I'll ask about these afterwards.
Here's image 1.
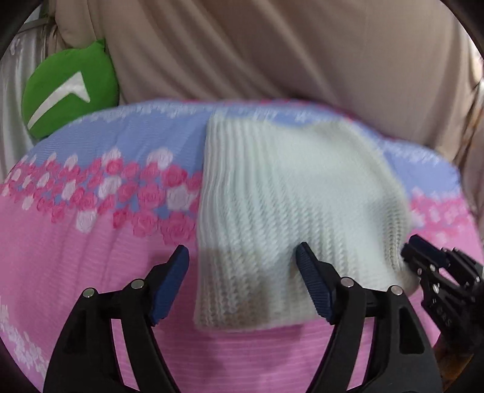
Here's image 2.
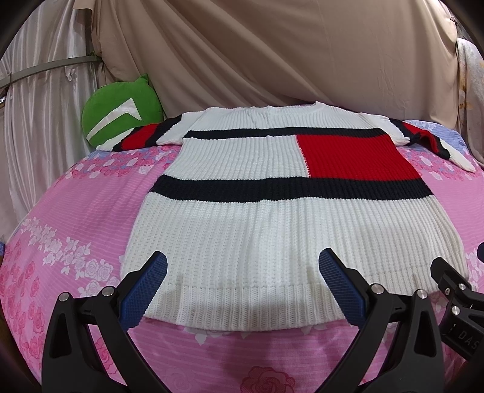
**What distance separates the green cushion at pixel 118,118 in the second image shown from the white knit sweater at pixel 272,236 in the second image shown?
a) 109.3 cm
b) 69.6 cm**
b

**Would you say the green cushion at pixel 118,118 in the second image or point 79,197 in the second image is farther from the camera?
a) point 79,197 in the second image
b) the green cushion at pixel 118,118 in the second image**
b

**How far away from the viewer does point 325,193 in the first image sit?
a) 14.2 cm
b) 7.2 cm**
a

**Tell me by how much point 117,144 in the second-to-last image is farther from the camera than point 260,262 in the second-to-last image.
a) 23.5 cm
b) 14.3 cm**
b

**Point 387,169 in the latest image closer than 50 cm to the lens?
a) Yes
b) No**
a

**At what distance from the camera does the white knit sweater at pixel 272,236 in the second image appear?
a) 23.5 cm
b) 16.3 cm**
b

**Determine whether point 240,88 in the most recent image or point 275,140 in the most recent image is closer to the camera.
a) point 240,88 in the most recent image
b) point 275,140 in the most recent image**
b

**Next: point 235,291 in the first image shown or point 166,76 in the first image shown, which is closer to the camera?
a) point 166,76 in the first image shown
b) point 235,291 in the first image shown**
b

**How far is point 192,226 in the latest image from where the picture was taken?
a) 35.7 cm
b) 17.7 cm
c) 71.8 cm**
b

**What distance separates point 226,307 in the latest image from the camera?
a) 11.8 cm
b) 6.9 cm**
a

